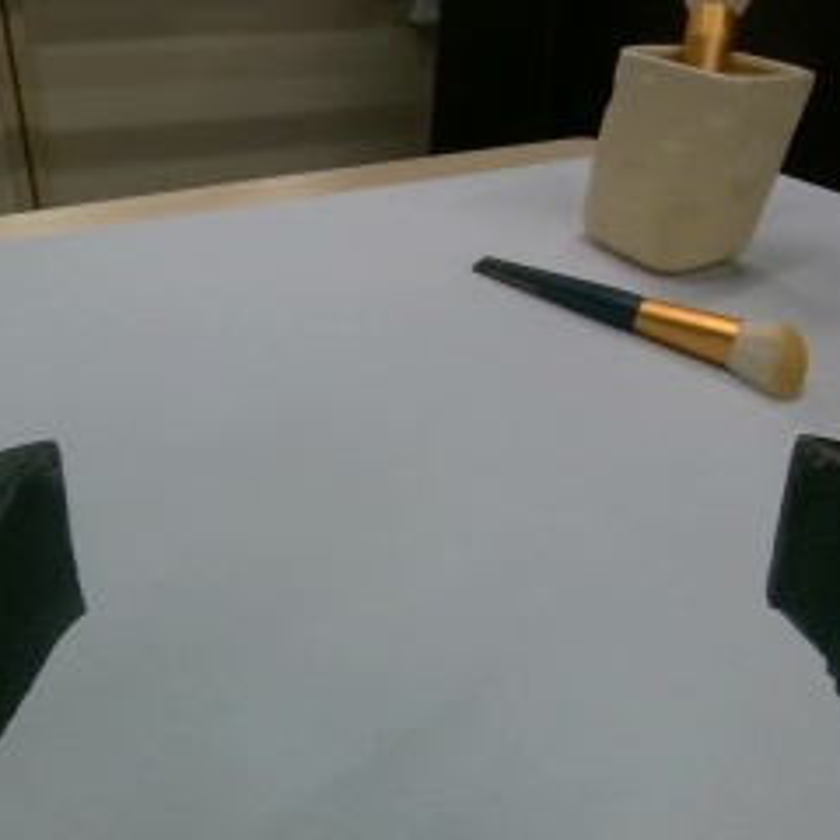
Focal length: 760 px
- The slim dark-handled brush at (656,320) — depth (metres)?
- It's 0.359 metres away.
- The cream square cup at (694,155) — depth (metres)?
- It's 0.390 metres away.
- What width must the gripper clear to close on the cream square cup at (694,155) (metres)?
- I'd say 0.096 metres.
